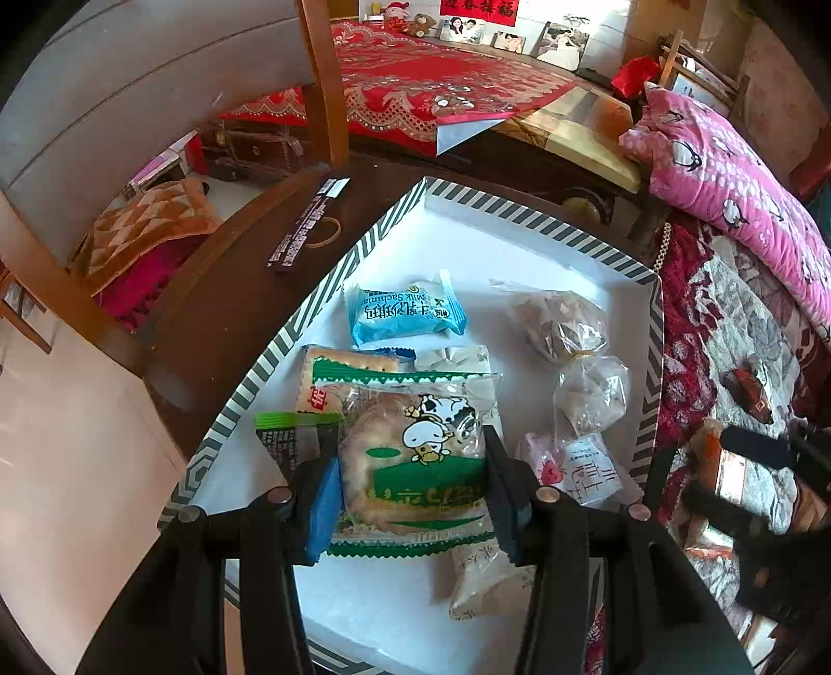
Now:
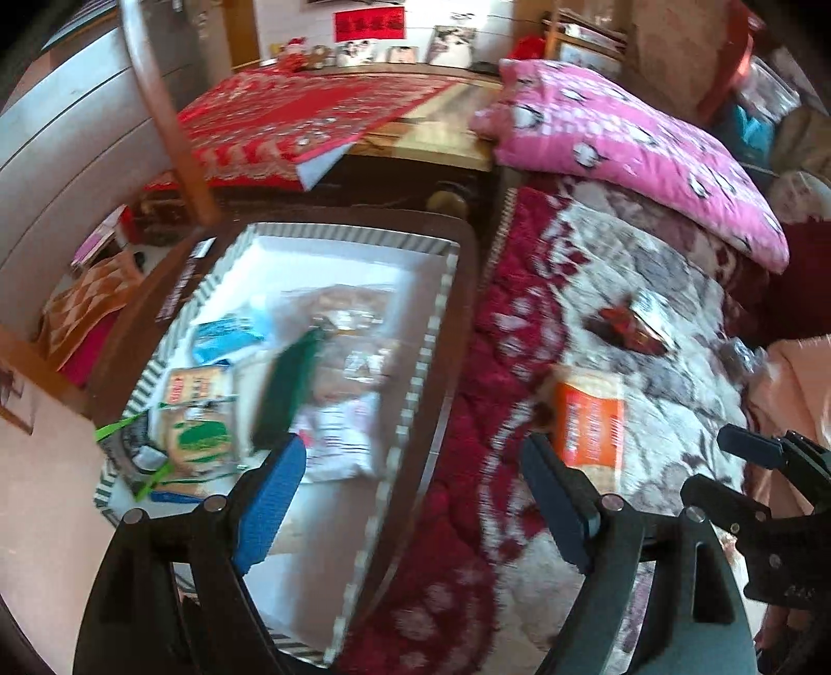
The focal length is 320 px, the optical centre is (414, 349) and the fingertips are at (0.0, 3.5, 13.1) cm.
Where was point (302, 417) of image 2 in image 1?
[539, 446]
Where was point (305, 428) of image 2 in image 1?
[550, 459]
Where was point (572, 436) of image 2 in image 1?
[717, 487]
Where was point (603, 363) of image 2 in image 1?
[736, 423]
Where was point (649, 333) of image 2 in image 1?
[766, 402]
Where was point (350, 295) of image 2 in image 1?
[576, 306]
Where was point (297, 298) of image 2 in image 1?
[512, 293]
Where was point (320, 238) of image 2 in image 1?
[515, 222]
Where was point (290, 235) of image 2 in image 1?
[475, 206]
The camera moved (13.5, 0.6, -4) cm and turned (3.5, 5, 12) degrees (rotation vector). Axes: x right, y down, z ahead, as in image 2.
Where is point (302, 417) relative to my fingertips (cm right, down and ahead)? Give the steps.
In image 1: (539, 446)
Lens distortion: too large to triangulate
Depth by eye ≈ 19.2 cm
Right of the camera ≈ -7.2 cm
Down from the camera ≈ 4.3 cm
Offset = (right, down, depth) - fingertips = (-7.2, 4.3, 19.2) - (0.0, 3.5, 13.1) = (-7.2, 0.8, 6.1) cm
Between the fingers? no
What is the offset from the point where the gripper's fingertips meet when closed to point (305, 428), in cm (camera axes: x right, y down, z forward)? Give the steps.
In image 1: (550, 459)
Lens distortion: too large to triangulate
Depth by eye ≈ 18.8 cm
Right of the camera ≈ -6.8 cm
Down from the camera ≈ 4.9 cm
Offset = (right, down, depth) - fingertips = (-6.8, 4.9, 18.8) - (0.0, 3.5, 13.1) = (-6.8, 1.4, 5.7) cm
Between the fingers? no
